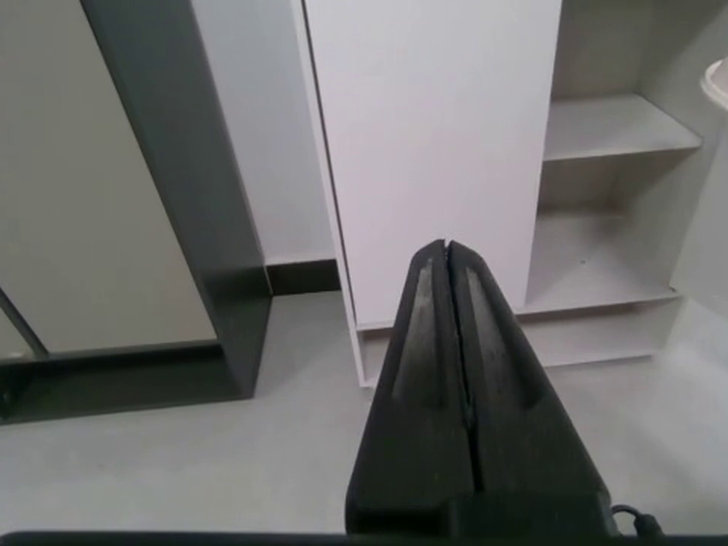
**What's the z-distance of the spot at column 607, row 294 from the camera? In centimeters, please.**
Roughly 73.0 cm.

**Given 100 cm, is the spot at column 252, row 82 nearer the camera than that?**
Yes.

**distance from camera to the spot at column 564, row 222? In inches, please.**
34.0 in, roughly.

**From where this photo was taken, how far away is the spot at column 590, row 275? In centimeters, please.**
76.3 cm, roughly.

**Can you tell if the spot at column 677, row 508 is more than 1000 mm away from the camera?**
No.

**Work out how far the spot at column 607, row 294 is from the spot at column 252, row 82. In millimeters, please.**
That's roughly 646 mm.

